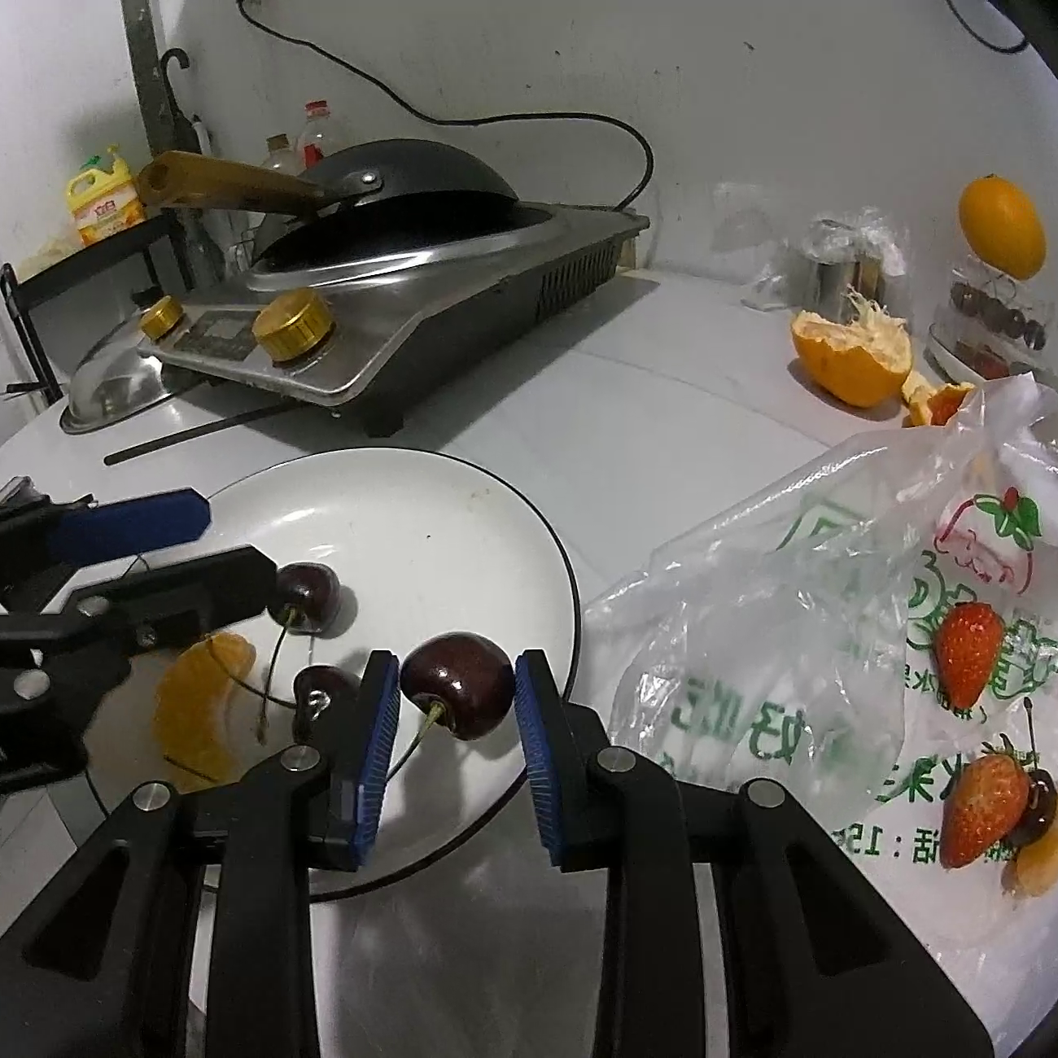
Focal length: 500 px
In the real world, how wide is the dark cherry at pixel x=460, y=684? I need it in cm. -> approximately 2.6 centimetres
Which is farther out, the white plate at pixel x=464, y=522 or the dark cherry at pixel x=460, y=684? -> the white plate
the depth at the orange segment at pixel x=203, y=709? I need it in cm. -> approximately 14.7 centimetres
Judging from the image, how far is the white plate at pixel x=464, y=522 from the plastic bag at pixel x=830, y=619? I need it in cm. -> approximately 14.4 centimetres
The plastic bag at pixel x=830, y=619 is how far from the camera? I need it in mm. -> approximately 137 millimetres
